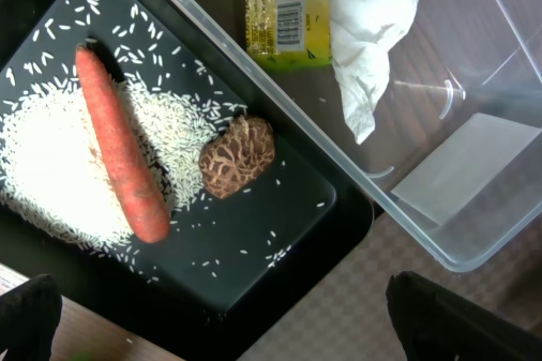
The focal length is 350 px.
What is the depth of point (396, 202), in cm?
28.2
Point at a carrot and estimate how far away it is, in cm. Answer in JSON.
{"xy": [138, 194], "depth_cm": 22.9}
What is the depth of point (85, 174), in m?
0.246
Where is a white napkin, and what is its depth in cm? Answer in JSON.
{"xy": [374, 0], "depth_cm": 21.7}
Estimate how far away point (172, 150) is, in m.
0.251
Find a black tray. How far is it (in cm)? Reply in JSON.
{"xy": [202, 314], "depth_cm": 30.9}
